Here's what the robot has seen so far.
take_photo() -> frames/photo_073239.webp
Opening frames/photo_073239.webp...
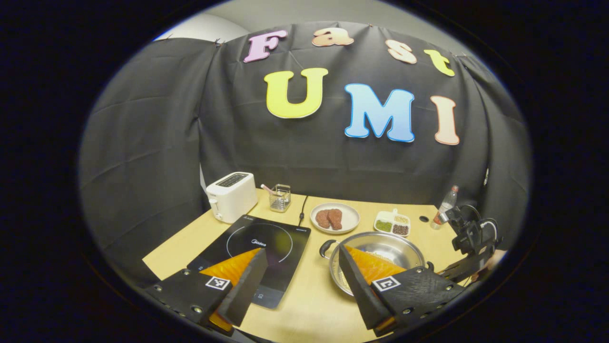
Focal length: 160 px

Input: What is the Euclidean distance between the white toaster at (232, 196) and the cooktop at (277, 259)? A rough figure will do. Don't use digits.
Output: Thirty-three centimetres.
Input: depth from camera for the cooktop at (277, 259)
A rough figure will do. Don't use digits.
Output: Thirty-seven centimetres.
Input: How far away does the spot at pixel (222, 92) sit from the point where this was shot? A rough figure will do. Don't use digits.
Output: Seventy-eight centimetres.
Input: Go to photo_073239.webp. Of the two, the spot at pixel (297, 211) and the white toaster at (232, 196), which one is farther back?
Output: The spot at pixel (297, 211).
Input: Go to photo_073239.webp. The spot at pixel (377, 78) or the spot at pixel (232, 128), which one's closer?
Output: The spot at pixel (377, 78).
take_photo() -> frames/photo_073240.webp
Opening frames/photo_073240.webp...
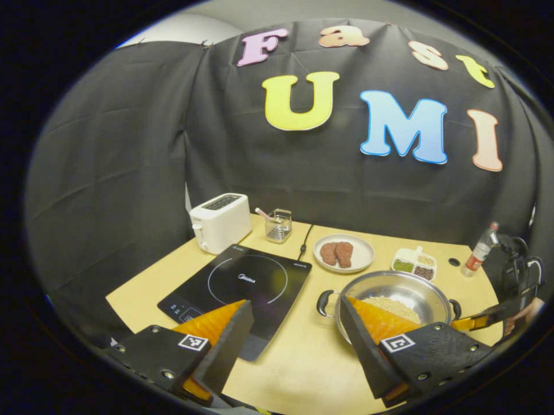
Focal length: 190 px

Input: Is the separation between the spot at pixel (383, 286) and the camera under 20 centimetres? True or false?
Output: False.
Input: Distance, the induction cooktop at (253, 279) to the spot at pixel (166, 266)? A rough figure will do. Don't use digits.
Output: Thirty-six centimetres.
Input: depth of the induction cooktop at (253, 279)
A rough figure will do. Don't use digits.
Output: Forty-five centimetres.
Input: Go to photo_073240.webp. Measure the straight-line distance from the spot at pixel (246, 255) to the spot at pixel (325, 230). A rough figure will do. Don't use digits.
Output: Thirty-nine centimetres.
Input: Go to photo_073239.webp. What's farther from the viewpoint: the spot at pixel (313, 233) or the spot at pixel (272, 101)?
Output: The spot at pixel (272, 101).
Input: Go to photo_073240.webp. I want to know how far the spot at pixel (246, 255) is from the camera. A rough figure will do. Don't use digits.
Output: Fifty-six centimetres.
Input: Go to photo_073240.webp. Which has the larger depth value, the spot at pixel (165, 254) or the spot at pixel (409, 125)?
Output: The spot at pixel (165, 254).
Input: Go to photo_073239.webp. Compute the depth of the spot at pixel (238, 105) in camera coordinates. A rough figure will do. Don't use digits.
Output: Seventy-nine centimetres.
